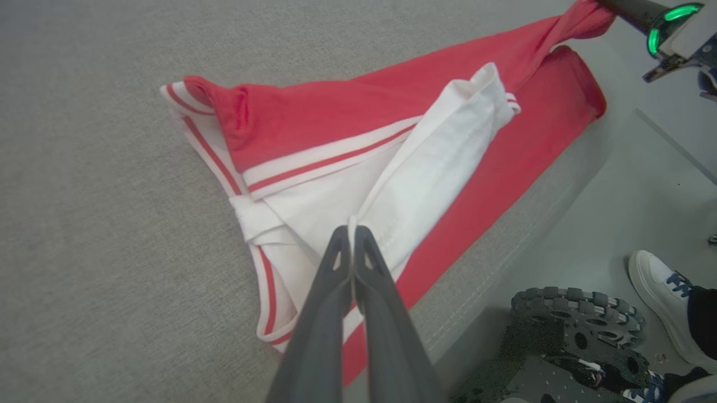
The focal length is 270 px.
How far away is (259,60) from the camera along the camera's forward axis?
0.678 feet

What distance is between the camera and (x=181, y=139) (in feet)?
0.55

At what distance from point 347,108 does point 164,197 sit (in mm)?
124

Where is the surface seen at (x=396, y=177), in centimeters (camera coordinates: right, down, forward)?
(1.9, -1.8, 13.4)

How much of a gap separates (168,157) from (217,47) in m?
0.10

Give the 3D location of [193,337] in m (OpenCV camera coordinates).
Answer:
(-0.082, 0.061, 0.135)

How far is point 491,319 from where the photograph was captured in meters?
0.53

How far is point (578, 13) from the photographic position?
0.25 meters

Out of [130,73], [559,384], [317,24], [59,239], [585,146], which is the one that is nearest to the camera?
[59,239]

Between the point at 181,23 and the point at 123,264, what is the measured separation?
0.19 meters

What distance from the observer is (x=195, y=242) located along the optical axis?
0.15 metres

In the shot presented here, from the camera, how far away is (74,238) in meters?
0.13

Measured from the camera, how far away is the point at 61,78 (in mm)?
165

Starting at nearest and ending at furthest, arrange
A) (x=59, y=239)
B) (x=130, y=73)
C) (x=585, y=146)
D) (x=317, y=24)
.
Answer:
(x=59, y=239) < (x=130, y=73) < (x=317, y=24) < (x=585, y=146)

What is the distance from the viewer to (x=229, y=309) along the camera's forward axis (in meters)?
0.14

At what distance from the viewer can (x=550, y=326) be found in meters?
0.42

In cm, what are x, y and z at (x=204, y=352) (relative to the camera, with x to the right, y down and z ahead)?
(-7.6, 6.8, 13.4)

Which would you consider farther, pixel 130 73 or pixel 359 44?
pixel 359 44

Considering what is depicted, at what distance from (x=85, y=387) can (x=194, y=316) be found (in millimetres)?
52

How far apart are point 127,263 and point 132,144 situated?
72mm

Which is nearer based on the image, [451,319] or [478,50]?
[451,319]

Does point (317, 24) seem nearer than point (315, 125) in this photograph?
No

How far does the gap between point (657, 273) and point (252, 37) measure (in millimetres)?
905
